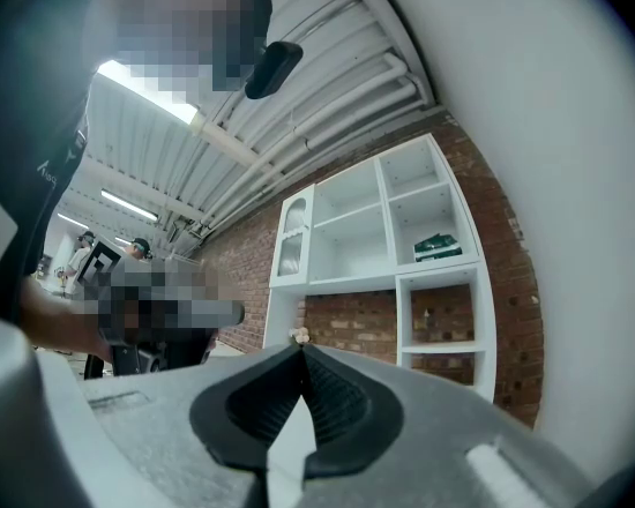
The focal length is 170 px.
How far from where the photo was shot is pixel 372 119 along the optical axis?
1233 mm

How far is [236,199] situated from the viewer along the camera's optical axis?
231.7cm

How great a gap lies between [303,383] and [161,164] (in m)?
3.504

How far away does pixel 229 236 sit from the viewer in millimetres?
2787

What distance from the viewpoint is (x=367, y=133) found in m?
1.398

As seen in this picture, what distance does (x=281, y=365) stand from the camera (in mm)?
83

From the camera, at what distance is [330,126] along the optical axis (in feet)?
4.471

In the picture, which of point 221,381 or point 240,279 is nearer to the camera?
point 221,381

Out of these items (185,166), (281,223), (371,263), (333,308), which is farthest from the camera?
(185,166)

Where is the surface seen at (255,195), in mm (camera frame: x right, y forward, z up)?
(-820, 2183, 788)

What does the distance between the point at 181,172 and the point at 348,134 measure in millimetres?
2627

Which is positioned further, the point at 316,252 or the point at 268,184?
the point at 268,184

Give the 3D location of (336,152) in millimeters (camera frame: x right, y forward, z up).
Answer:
(203, 1615, 1013)

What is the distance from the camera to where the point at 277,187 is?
208.8 centimetres

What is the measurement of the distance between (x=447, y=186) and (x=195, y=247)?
16.785 ft

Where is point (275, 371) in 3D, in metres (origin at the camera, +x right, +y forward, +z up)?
(-0.020, 0.076, -0.059)

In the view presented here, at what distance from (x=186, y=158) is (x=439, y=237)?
3.078 m

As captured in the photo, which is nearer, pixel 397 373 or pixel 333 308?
pixel 397 373

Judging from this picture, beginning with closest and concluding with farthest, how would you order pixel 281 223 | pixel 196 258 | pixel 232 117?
pixel 281 223, pixel 232 117, pixel 196 258

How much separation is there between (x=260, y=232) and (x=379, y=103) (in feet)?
5.937

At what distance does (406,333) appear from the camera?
0.598 m

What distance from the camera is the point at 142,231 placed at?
404.9cm

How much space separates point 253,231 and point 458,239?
7.092 feet
